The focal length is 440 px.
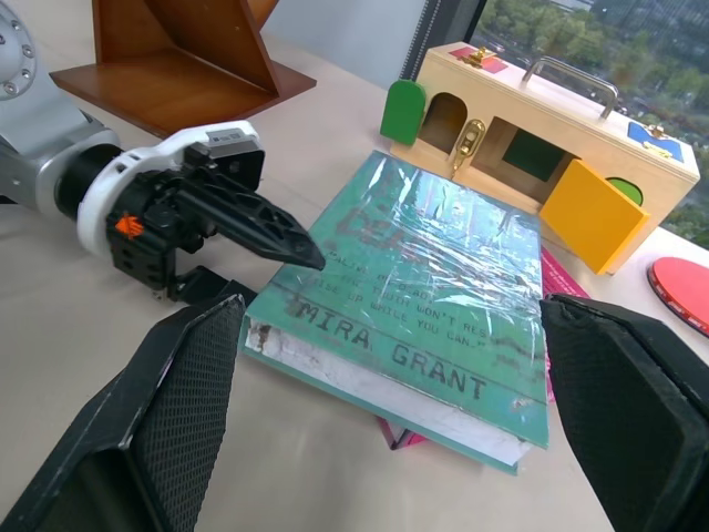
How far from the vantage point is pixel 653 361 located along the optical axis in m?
0.066

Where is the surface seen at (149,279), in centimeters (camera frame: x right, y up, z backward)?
(-10.7, -0.7, -23.2)

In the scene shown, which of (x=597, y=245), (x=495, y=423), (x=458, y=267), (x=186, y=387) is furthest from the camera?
(x=597, y=245)

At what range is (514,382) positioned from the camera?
0.218 meters

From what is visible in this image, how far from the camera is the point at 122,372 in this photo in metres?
0.066

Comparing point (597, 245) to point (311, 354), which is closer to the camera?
point (311, 354)

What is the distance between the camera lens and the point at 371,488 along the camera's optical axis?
0.751 ft

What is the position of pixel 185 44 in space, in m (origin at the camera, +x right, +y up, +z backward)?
(-0.193, 0.262, -0.511)

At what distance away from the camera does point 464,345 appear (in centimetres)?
22.9

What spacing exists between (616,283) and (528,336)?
0.256 m

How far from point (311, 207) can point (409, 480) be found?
22.1cm

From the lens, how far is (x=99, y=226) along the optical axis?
0.711ft

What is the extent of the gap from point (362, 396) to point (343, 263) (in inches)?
3.03

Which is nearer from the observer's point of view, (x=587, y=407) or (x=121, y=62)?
(x=587, y=407)

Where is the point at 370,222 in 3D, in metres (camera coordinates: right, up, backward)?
(0.014, 0.029, -0.292)

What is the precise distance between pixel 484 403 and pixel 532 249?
0.152 m

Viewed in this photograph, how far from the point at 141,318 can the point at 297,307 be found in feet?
0.346

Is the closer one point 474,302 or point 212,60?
point 474,302

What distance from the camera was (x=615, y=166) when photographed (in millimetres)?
434

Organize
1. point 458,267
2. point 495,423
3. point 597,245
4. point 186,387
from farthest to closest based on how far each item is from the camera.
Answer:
point 597,245 → point 458,267 → point 495,423 → point 186,387

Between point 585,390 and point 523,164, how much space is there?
480 mm

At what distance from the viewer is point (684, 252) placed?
1.737 ft

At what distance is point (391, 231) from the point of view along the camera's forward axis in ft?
0.955
